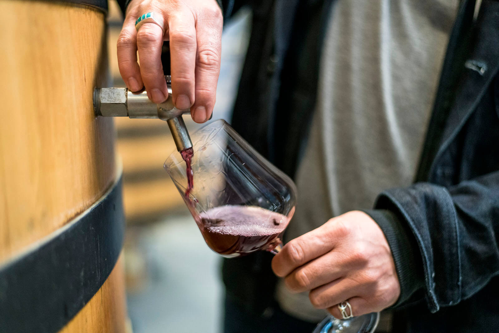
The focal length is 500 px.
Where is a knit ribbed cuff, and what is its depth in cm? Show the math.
Pixel: (401, 253)
Edges: (386, 210), (413, 300)
Apparent size = sqrt((413 - 386)**2 + (300 - 210)**2) = 94 px
True size ~ 9.3 cm
Depth = focal length * true size / apparent size = 500 * 9.3 / 94 = 49.5 cm
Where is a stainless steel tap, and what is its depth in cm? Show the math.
Pixel: (143, 110)
Edges: (94, 92), (186, 127)
Apparent size = sqrt((186 - 94)**2 + (127 - 92)**2) = 98 px
True size ~ 8.0 cm
Depth = focal length * true size / apparent size = 500 * 8.0 / 98 = 40.8 cm
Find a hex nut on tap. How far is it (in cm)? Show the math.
Pixel: (112, 102)
Edges: (97, 101), (126, 103)
Apparent size = sqrt((126 - 97)**2 + (103 - 101)**2) = 29 px
True size ~ 2.3 cm
Depth = focal length * true size / apparent size = 500 * 2.3 / 29 = 39.7 cm
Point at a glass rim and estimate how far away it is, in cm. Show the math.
Pixel: (199, 149)
Edges: (164, 168), (224, 119)
Apparent size = sqrt((224 - 164)**2 + (168 - 119)**2) = 77 px
True size ~ 7.0 cm
Depth = focal length * true size / apparent size = 500 * 7.0 / 77 = 45.5 cm
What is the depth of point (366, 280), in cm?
46.1
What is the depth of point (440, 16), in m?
0.608
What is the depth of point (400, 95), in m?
0.641
